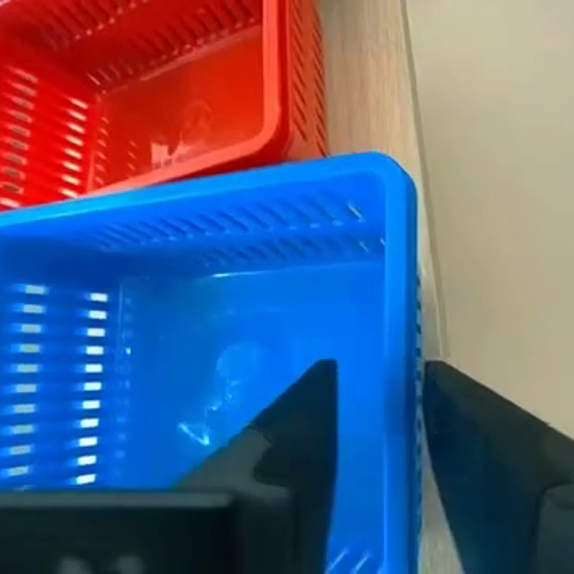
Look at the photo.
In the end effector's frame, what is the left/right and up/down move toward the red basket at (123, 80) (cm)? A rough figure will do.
Left 12 cm and up 7 cm.

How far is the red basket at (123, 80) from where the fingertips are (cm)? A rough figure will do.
22 cm.

